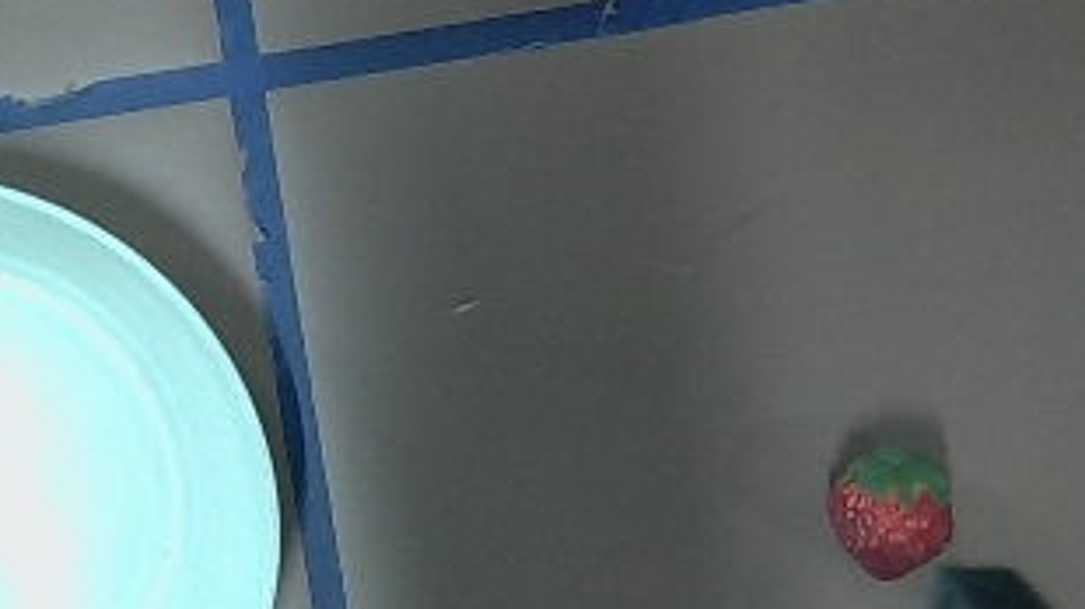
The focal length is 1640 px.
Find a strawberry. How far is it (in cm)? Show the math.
Position in the image: (887, 498)
Opposite edges: (865, 453), (921, 566)
Span in the image = √((921 - 865)² + (566 - 453)²) = 126 px
Real span ≈ 3.3 cm
Depth = focal length · real span / span in the image = 1640 · 3.3 / 126 = 43.0 cm
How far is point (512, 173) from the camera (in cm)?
44.8
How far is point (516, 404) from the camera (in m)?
0.46
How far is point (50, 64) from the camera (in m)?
0.45
